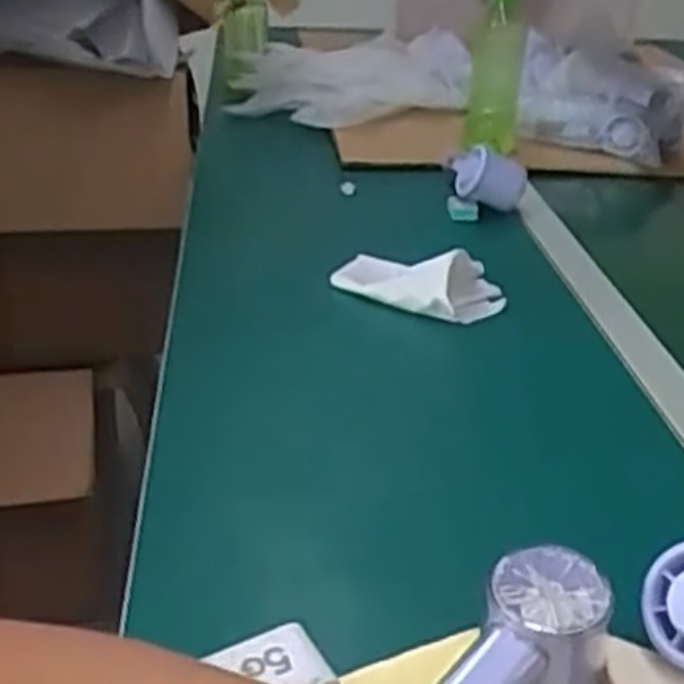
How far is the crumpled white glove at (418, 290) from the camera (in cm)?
90.3
